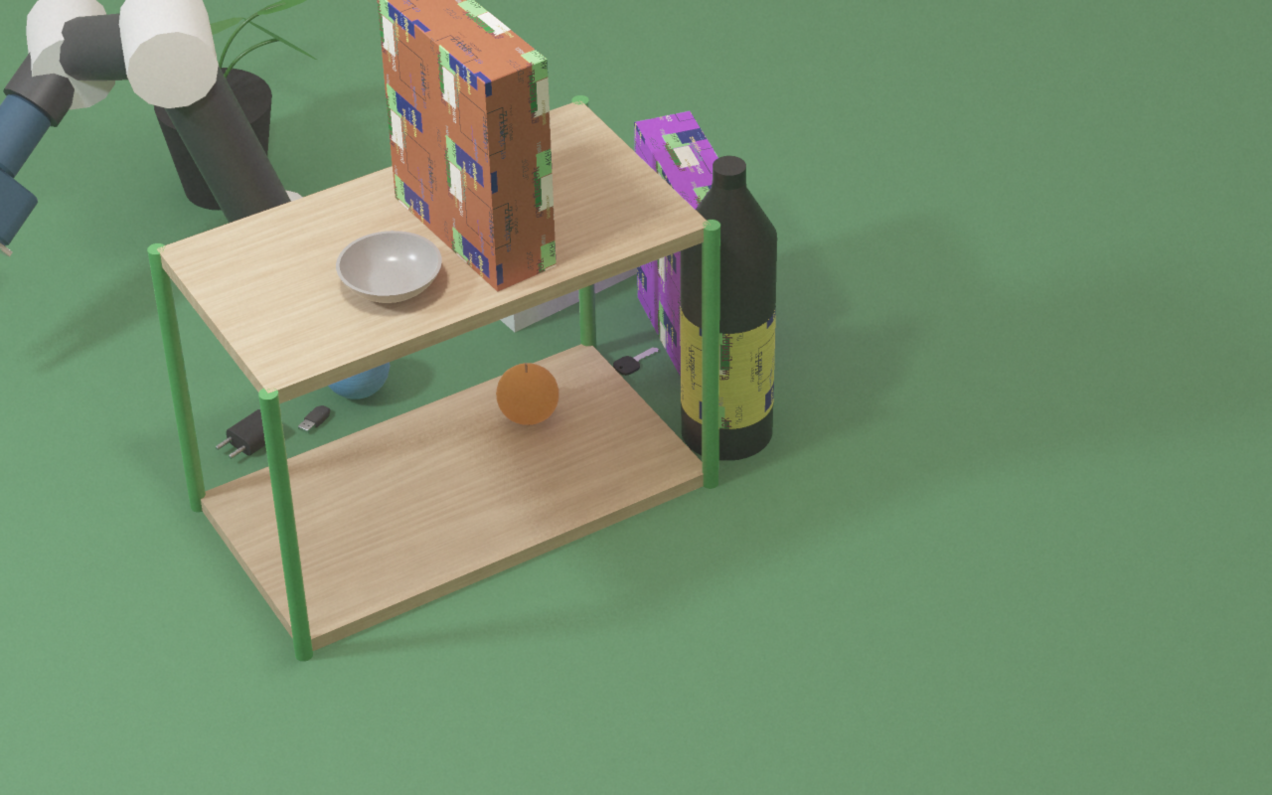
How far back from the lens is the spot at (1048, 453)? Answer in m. 2.54 m
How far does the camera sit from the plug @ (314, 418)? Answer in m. 2.58 m
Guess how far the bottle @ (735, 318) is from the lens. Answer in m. 2.43 m
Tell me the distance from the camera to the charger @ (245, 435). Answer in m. 2.55 m
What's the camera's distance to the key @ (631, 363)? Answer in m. 2.65 m
